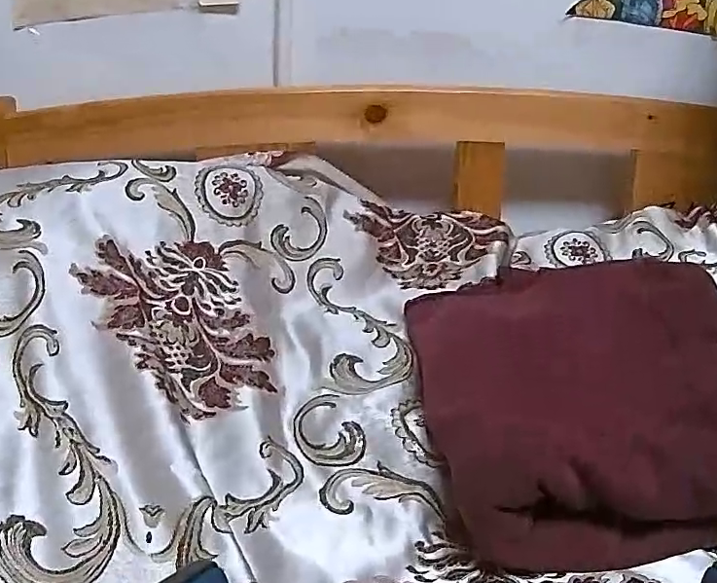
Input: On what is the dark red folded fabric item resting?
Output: On the patterned bedspread
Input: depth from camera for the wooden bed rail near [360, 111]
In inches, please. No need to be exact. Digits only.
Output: 28
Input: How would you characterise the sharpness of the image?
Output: The image is somewhat soft, with fine details appearing slightly smeared.
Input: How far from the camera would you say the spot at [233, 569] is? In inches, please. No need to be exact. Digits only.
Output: 12
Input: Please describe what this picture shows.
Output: The picture shows a folded maroon cloth item lying on a shiny white bedspread with ornate floral and scroll patterns, in front of a wooden rail and a pale wall.
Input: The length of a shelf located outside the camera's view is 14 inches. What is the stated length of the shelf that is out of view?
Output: The stated length of the shelf is 14 inches.
